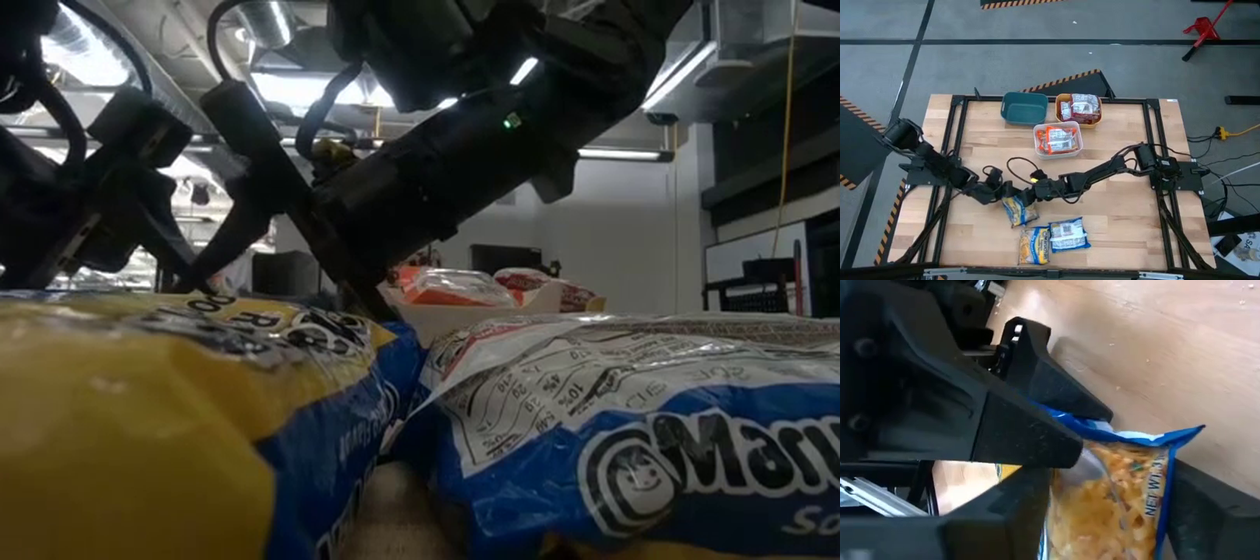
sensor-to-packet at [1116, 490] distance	4 in
